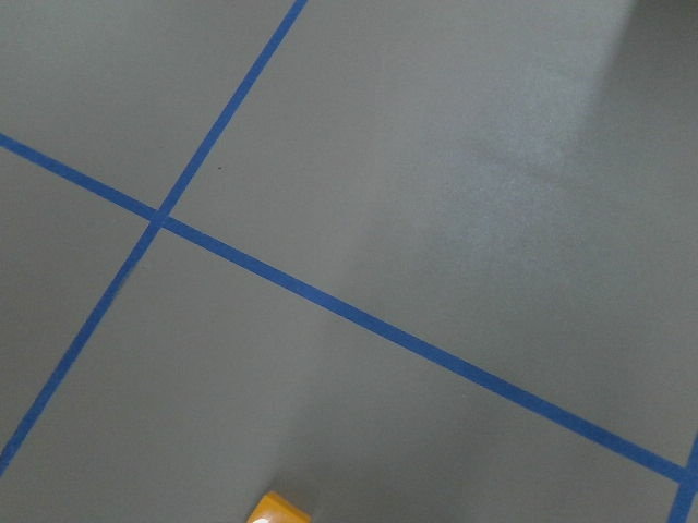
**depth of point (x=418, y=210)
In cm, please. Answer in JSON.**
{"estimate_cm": 37.1}

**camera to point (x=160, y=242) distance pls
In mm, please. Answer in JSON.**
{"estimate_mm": 380}

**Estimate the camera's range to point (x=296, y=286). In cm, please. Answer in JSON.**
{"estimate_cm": 36.2}

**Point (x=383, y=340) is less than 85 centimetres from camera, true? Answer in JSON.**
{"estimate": true}

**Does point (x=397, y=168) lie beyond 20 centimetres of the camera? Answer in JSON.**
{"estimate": true}

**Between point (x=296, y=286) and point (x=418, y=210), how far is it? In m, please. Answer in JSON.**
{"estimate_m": 0.105}

